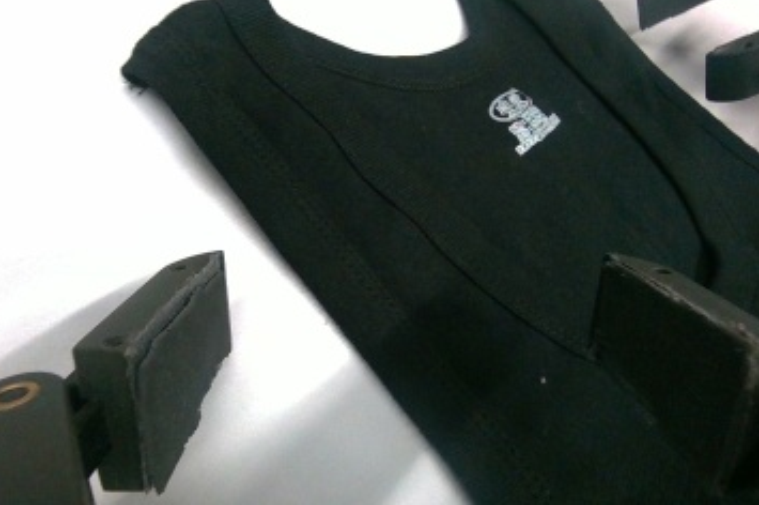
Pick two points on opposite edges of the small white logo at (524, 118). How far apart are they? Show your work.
True size ≈ 2.4 cm
Opposite edges: (502, 92), (542, 140)
Apparent size = √((542 − 502)² + (140 − 92)²) = 62 px
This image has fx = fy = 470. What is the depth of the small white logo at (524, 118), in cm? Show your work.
Depth = focal length × true size / apparent size = 470 × 2.4 / 62 = 18.2 cm
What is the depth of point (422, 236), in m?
0.133
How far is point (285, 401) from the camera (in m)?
0.104
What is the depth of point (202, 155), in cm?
12.6
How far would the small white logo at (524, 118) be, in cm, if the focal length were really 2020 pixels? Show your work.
Depth = focal length × true size / apparent size = 2020 × 2.4 / 62 = 78.2 cm
